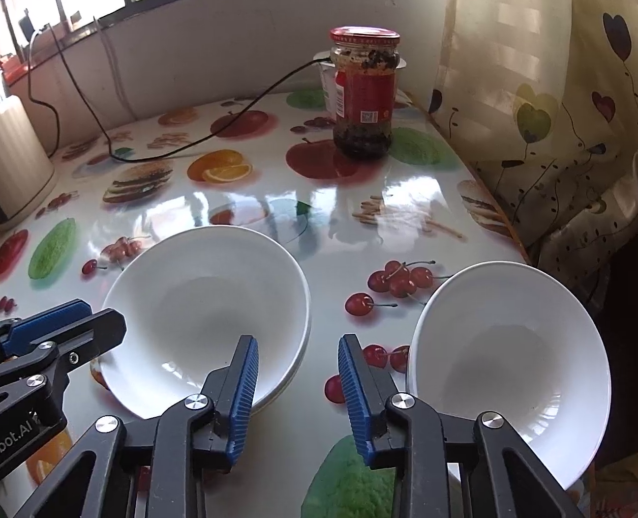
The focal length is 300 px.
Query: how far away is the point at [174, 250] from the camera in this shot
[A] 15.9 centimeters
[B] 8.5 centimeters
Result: [A] 15.9 centimeters
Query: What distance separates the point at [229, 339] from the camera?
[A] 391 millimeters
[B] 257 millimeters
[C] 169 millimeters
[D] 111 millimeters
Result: [C] 169 millimeters
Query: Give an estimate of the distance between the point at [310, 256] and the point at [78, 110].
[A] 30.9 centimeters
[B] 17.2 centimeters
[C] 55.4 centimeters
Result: [C] 55.4 centimeters
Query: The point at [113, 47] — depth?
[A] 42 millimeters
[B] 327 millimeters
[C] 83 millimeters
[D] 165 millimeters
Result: [B] 327 millimeters
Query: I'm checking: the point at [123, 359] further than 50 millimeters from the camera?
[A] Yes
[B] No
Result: [A] Yes
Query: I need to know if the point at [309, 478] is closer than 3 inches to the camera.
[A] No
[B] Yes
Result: [A] No
